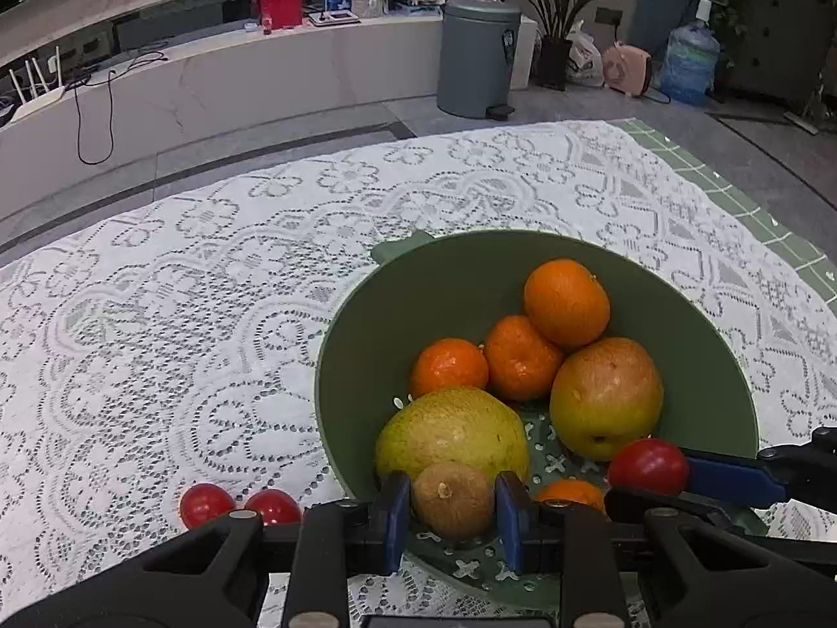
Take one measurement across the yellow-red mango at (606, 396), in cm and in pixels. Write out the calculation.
Actual size ≈ 6.3 cm
Opposite edges: (554, 431), (655, 364)
Size in the image = √((655 − 554)² + (431 − 364)²) = 121 px
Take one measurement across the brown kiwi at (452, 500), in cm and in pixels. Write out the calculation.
Actual size ≈ 2.5 cm
Opposite edges: (452, 462), (452, 541)
Size in the image = 541 − 462 = 79 px
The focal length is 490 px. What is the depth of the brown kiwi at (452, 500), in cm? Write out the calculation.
Depth = focal length × actual size / size in the image = 490 × 2.5 / 79 = 15.5 cm
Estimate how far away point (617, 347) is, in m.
0.242
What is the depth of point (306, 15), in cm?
131.7
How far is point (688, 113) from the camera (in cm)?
188.7
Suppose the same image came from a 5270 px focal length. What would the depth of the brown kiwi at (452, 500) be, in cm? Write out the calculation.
Depth = focal length × actual size / size in the image = 5270 × 2.5 / 79 = 166.8 cm
